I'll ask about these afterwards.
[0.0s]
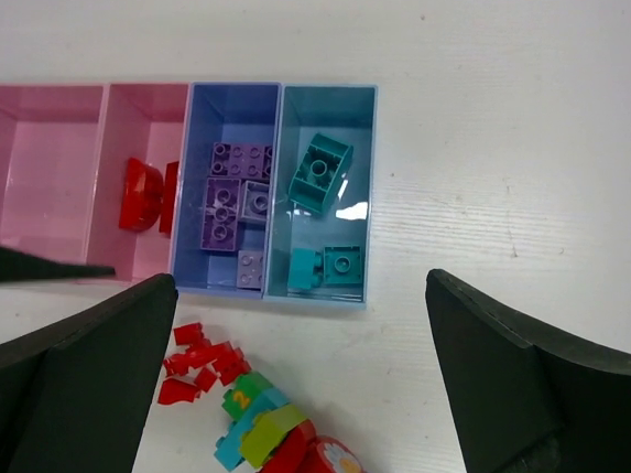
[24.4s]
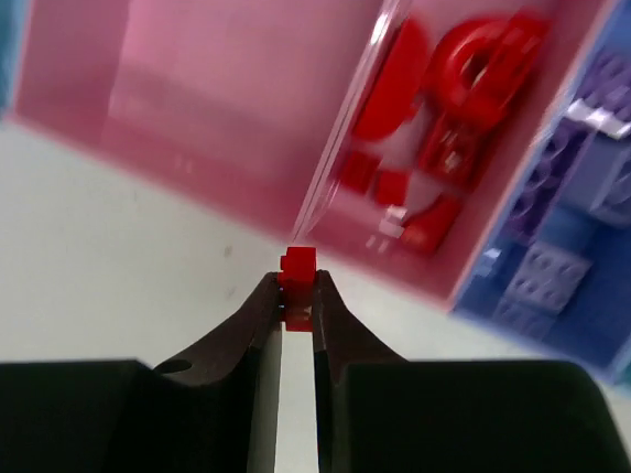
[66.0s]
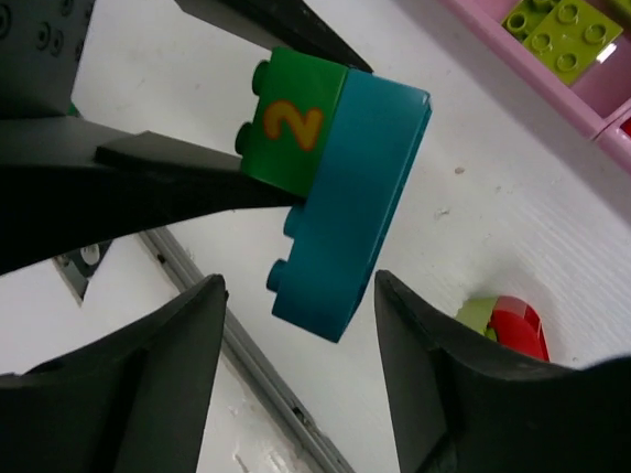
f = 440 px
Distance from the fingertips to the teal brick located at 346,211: 5 cm.
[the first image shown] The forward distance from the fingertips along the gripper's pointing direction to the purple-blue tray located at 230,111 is 25 cm.
